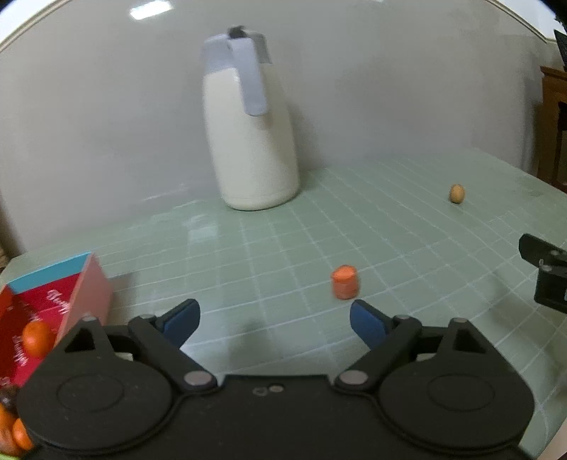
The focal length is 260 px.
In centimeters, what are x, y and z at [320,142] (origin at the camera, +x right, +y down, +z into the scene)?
(8.6, -19.8, 51.4)

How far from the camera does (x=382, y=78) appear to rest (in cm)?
46.8

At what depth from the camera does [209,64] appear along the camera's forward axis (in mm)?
300

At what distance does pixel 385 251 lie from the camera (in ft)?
0.870

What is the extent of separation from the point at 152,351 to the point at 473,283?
257 mm

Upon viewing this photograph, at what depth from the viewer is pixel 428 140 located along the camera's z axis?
55.7 centimetres

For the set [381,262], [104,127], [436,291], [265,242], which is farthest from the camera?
[104,127]

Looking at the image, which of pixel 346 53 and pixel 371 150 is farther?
pixel 371 150

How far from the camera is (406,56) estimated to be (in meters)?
0.447

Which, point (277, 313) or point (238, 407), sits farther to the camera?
point (277, 313)

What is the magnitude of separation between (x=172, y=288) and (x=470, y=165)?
604 mm

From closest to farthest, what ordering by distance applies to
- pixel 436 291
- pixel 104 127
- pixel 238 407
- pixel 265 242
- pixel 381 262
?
1. pixel 238 407
2. pixel 436 291
3. pixel 381 262
4. pixel 265 242
5. pixel 104 127

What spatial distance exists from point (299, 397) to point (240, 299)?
0.615 feet

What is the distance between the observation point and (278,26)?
1.261 ft

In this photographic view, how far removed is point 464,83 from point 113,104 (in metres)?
0.852

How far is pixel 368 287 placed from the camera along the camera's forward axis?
0.735 feet

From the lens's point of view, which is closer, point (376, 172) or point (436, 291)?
point (436, 291)

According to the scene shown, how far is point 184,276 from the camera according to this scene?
0.912 ft

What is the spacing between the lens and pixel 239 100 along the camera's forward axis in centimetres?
30.2

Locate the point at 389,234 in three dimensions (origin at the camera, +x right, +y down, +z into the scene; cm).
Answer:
(13.0, -0.5, 29.0)

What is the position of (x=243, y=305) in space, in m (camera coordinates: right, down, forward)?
(-0.031, 0.060, 0.228)

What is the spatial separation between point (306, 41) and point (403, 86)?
24.7 cm

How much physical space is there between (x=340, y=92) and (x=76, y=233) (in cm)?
64.5
